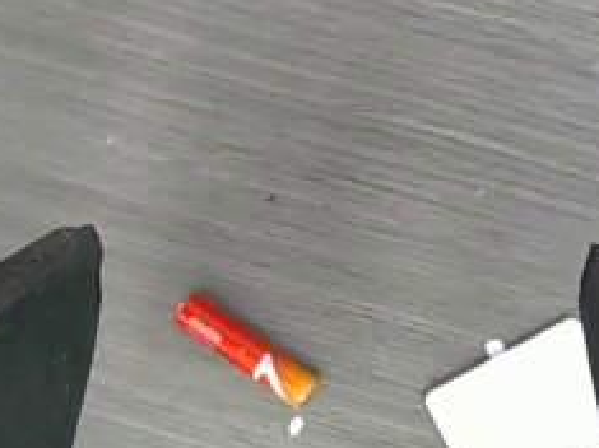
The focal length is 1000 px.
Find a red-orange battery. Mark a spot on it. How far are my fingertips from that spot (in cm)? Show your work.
Where the fingertips would meet: at (336, 260), depth ≈ 14.9 cm
Red-orange battery: at (268, 367), depth ≈ 27.0 cm
Forward = object depth - fingertip depth = 27.0 - 14.9 = 12.1 cm
Right of the fingertips ≈ -2.1 cm
Down from the fingertips ≈ 4.4 cm
Straight-line distance = √(forward² + right² + down²) = √(12.1² + (-2.1)² + 4.4²) = 13.0 cm
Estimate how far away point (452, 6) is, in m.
0.288
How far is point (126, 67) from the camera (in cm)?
28.5
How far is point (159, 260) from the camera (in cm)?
28.1
